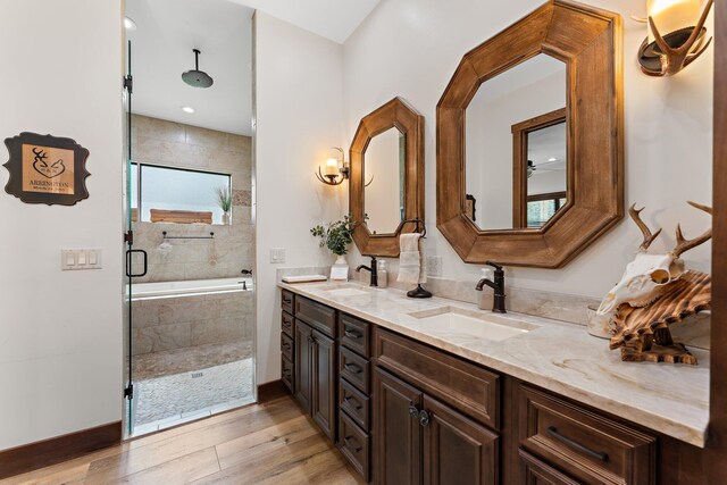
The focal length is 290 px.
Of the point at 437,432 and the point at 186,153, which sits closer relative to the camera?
the point at 437,432

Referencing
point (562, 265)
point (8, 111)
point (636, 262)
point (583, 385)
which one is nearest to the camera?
point (583, 385)

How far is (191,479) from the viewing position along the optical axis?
5.08ft

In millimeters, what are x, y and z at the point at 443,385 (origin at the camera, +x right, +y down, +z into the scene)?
(279, 499, 1025)

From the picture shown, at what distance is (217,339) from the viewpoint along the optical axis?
368cm

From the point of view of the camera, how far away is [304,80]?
2621mm

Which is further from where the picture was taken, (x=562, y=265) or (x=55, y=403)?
(x=55, y=403)

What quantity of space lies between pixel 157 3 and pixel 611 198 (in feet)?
10.6

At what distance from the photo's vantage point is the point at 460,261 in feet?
5.47

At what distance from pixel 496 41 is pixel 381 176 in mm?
1109

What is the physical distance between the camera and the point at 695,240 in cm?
86

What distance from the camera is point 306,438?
1883 millimetres

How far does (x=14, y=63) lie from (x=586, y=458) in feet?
9.95

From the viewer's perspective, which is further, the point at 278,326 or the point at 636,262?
the point at 278,326

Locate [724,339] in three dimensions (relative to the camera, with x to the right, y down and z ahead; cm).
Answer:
(66, 18, 54)

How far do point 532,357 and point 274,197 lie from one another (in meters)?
2.13

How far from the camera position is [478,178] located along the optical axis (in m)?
1.59

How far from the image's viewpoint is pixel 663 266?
0.84m

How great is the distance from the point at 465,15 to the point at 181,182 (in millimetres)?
4369

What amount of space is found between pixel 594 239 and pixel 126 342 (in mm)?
2690

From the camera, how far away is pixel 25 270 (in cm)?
167

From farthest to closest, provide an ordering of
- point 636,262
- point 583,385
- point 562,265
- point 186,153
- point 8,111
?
point 186,153 > point 8,111 > point 562,265 > point 636,262 > point 583,385

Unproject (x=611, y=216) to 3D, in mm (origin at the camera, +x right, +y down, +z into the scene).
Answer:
(912, -96, 1082)
